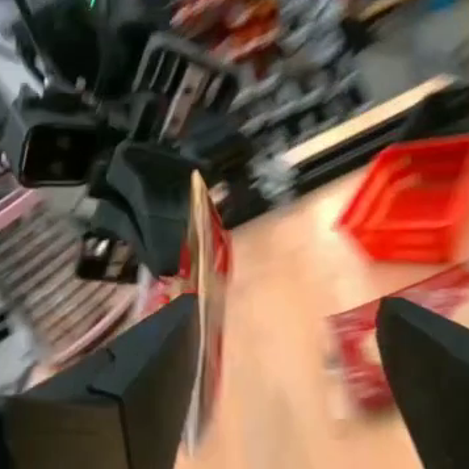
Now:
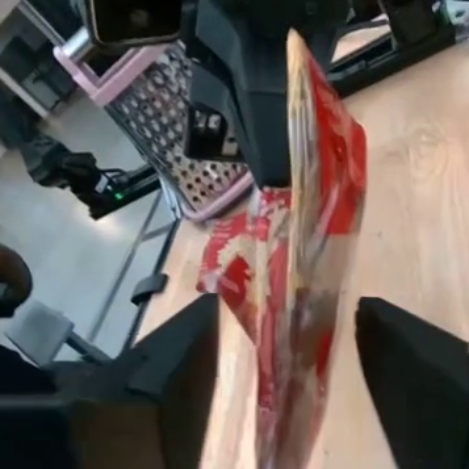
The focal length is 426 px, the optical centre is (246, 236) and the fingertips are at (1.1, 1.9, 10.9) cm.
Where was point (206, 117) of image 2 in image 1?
[94, 245]
